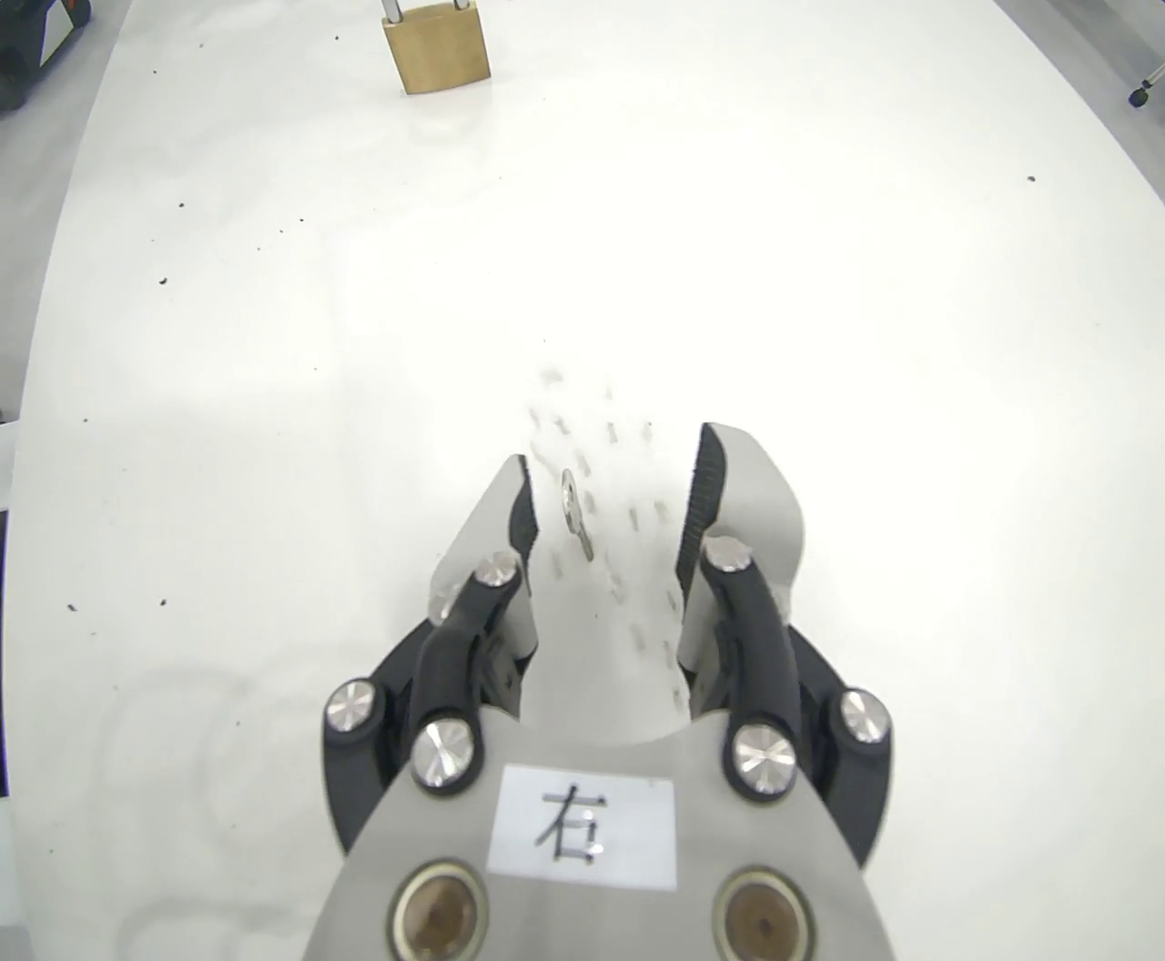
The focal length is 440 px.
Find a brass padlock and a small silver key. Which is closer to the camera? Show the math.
Brass padlock: at (439, 45), depth: about 19.5 cm
Small silver key: at (572, 509), depth: about 14.7 cm
Depths: 14.7 < 19.5
Closer to the camera: small silver key
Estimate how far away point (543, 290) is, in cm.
17.6
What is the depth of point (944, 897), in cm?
11.2
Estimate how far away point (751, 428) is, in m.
0.16
